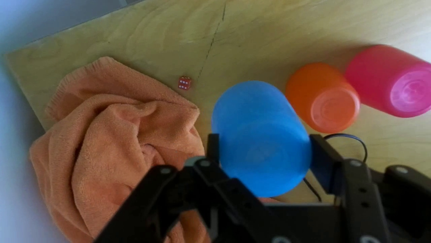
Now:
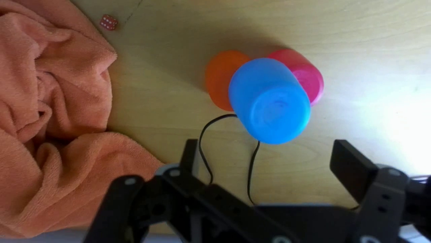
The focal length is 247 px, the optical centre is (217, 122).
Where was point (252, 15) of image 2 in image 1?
[323, 26]
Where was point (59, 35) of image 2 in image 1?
[148, 109]
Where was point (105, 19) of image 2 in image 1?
[181, 81]
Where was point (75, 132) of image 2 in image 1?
hidden
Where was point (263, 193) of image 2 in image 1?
hidden
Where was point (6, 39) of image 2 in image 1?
[113, 130]
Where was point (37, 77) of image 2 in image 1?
[142, 152]
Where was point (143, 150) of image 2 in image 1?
hidden
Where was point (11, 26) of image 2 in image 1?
[114, 118]
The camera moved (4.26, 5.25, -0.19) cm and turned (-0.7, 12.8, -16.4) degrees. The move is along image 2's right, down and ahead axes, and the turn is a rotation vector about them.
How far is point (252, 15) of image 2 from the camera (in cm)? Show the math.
Match in image 1: (323, 26)
Lens distortion: small
Corrected for the turn = (323, 26) rotated by (0.7, -12.8, 16.4) degrees = (284, 54)
Shift in y = 54 − 15 = 39 px
Pixels from centre = 54 − 122 = -68 px
Depth = (focal length × move down − pixels from centre × move ahead) ÷ shift = (247 × 5.25 − (-68) × (-0.19)) ÷ 39 = (1296.75 − 12.92) ÷ 39 = 1283.83 ÷ 39 = 32.9 cm
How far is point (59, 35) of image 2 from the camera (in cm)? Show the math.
Match in image 1: (148, 109)
Lens distortion: small
Corrected for the turn = (148, 109) rotated by (0.7, -12.8, 16.4) degrees = (92, 76)
Shift in y = 76 − 35 = 41 px
Pixels from centre = 76 − 122 = -46 px
Depth = (focal length × move down − pixels from centre × move ahead) ÷ shift = (247 × 5.25 − (-46) × (-0.19)) ÷ 41 = (1296.75 − 8.74) ÷ 41 = 1288.01 ÷ 41 = 31.4 cm
